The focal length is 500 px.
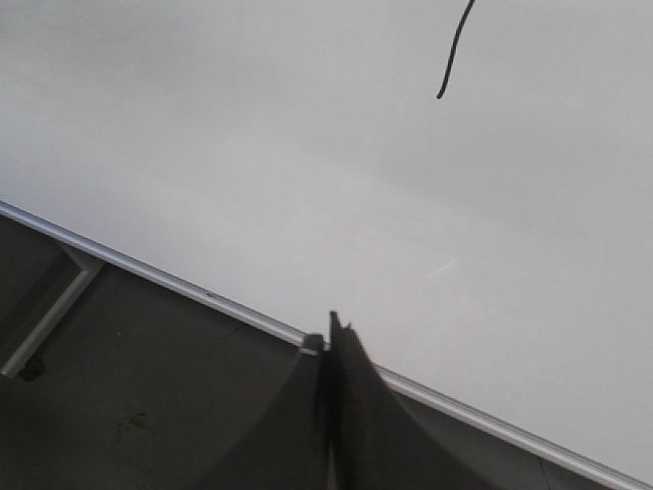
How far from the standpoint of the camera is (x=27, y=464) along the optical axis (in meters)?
1.077

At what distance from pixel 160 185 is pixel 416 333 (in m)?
0.266

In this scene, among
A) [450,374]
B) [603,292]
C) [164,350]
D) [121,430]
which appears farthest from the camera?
[164,350]

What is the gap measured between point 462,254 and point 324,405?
304 mm

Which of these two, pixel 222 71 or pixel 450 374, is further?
pixel 450 374

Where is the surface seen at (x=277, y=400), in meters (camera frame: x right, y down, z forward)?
(-0.008, 0.028, 0.084)

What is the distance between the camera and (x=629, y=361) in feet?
1.160

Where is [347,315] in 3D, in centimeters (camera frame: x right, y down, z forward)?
(2.1, 7.3, 44.3)

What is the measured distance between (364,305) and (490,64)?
8.44 inches

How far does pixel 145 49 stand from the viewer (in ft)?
1.356

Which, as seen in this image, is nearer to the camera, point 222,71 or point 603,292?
point 603,292

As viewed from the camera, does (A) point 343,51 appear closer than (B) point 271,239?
Yes

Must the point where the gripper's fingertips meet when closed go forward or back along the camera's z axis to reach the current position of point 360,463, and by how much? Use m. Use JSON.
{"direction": "back", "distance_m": 0.051}

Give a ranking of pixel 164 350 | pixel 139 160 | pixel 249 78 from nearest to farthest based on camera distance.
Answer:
pixel 249 78, pixel 139 160, pixel 164 350

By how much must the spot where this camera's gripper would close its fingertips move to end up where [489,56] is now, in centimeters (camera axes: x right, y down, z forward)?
(10.0, -14.1, 19.6)

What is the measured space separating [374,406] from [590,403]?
14.59 inches

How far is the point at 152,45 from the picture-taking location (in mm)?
409

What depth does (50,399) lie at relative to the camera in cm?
115.2

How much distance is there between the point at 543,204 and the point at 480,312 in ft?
0.325

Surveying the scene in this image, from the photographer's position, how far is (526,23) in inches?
11.77

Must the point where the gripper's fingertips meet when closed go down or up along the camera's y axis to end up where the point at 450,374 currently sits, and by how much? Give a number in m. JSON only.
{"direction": "down", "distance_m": 0.087}

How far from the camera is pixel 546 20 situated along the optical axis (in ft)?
0.967

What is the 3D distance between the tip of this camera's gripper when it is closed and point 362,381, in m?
0.028

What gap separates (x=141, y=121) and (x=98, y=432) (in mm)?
909

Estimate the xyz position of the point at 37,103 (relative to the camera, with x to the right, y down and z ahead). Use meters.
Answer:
(-0.276, -0.125, 0.490)

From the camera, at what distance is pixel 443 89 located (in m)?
0.329

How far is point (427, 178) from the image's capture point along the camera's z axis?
1.174 ft
